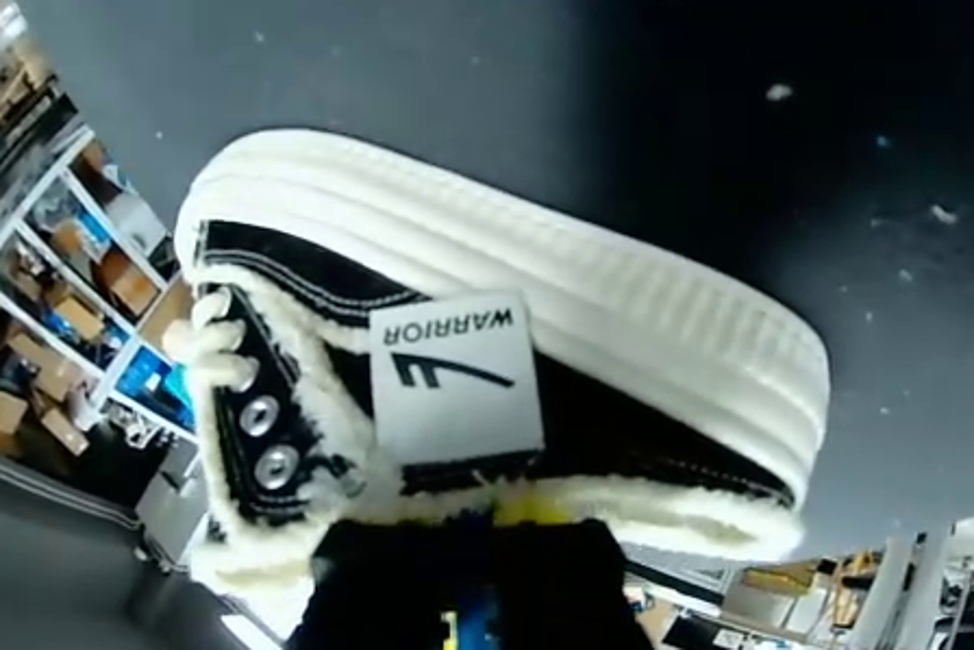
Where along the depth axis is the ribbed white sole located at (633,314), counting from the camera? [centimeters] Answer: ~9.4cm
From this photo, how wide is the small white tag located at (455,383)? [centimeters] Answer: ~3.5cm
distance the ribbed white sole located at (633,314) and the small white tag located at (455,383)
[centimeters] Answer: ~4.1cm
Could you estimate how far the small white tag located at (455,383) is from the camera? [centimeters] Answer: ~9.5cm
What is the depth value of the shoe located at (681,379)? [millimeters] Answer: ~86mm
